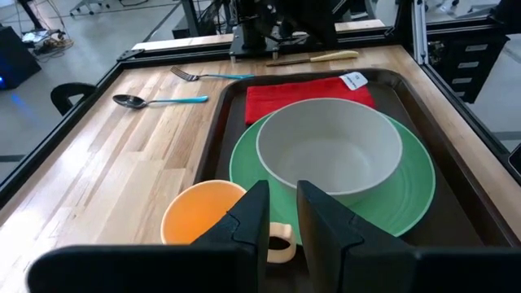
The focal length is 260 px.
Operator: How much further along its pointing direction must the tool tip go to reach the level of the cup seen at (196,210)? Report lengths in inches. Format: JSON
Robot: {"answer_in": 5.2}
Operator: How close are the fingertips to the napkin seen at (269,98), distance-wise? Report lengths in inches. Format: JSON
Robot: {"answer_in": 16.6}
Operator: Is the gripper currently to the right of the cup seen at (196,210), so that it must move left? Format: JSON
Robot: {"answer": true}
